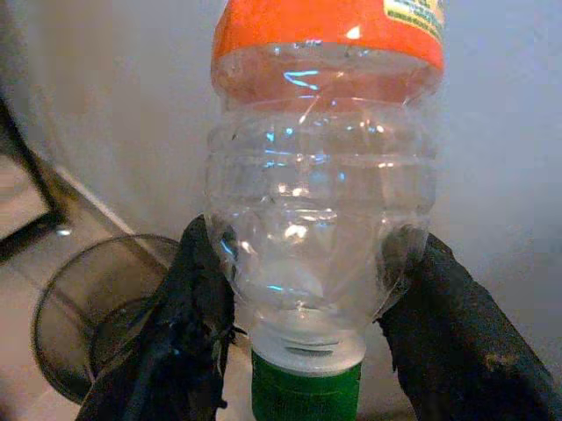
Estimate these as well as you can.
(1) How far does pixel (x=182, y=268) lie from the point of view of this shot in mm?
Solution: Maybe 71 millimeters.
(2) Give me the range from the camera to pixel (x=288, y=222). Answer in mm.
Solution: Pixel (x=288, y=222) sits about 70 millimeters away.
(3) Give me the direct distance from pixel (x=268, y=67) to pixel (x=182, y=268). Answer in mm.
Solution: roughly 42 millimeters
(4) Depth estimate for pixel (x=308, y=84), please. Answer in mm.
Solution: That's 65 millimeters.
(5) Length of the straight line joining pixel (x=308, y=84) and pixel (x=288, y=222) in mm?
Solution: Looks like 26 millimeters.
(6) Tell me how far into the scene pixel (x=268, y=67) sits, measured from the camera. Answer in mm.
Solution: I'd say 65 millimeters.
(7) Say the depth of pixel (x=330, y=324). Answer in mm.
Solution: Pixel (x=330, y=324) sits about 74 millimeters away.
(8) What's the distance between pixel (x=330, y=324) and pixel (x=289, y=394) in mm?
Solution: Somewhere around 18 millimeters.
